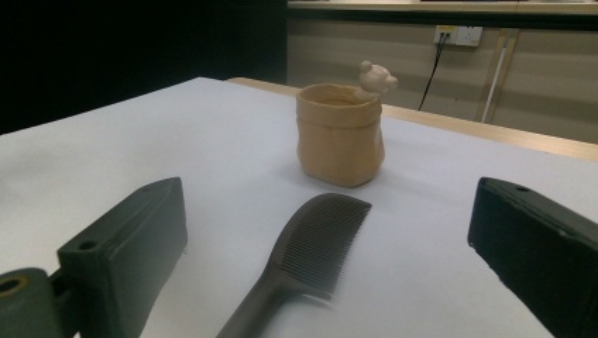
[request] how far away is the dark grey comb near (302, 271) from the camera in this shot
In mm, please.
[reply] about 201 mm
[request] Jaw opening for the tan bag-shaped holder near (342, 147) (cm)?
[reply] about 7.4 cm
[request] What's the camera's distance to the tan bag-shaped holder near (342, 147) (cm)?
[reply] about 26.4 cm
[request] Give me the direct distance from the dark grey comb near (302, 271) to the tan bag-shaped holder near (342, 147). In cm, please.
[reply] about 11.2 cm
